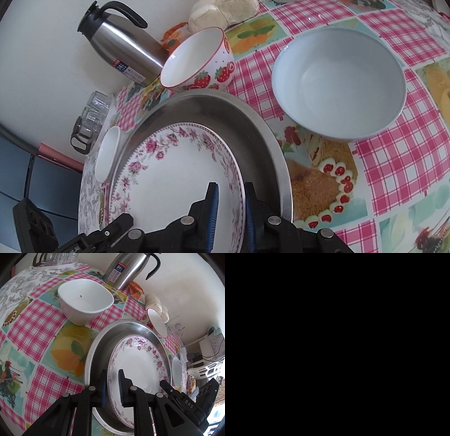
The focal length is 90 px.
The round steel basin located at column 98, row 343 is how far from the camera?
(A) 4 inches
(B) 13 inches
(C) 22 inches
(D) 7 inches
A
The floral-rimmed white plate located at column 137, row 365 is how far from the camera?
(A) 7 inches
(B) 12 inches
A
Pixel column 59, row 327 is how far from the camera?
(A) 6 inches
(B) 12 inches
A
Pixel column 115, row 300 is how far from the camera?
(A) 5 inches
(B) 10 inches
B
